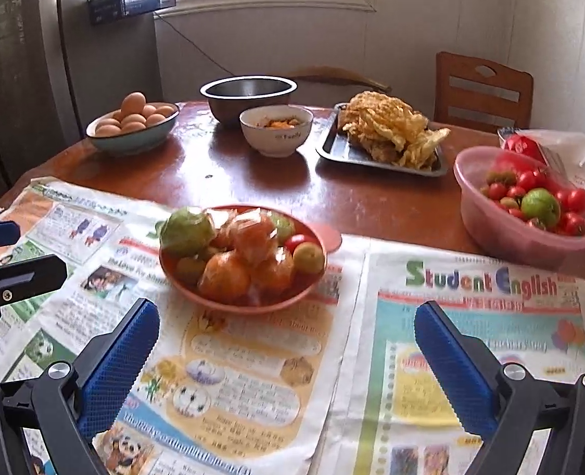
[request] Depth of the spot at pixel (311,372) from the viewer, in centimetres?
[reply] ~22.2 centimetres
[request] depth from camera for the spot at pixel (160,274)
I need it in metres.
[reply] ~0.292 metres
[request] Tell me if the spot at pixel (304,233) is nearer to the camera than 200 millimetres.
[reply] no
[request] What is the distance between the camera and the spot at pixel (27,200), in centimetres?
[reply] ~38.0 centimetres
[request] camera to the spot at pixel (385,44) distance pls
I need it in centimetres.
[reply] ~105.0 centimetres
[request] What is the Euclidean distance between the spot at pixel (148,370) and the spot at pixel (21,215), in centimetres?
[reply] ~35.7 centimetres
